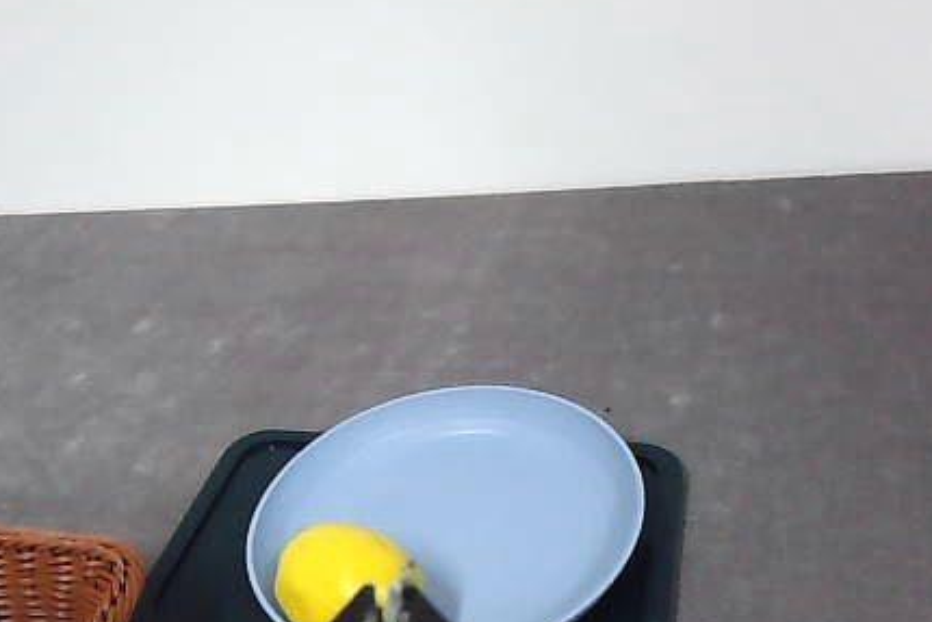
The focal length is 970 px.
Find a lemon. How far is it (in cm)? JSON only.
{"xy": [332, 568], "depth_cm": 42.6}
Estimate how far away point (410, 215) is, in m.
0.81
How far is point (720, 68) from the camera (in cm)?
71.1
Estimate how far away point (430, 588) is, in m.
0.47
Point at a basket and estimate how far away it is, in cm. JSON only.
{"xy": [48, 586], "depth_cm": 47.5}
